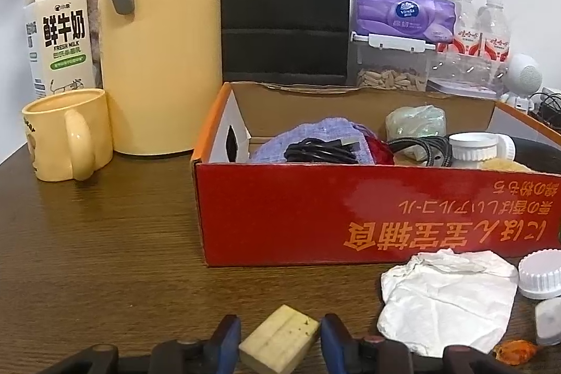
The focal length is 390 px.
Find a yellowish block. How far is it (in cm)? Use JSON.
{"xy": [277, 346], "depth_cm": 15.1}
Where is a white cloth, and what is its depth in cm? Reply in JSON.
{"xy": [442, 299], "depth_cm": 20.8}
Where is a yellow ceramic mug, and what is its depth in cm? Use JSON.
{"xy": [65, 127], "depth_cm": 32.5}
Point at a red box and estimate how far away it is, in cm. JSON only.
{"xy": [259, 214], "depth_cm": 22.3}
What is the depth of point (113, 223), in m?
0.291
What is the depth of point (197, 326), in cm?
20.3
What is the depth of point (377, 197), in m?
0.220
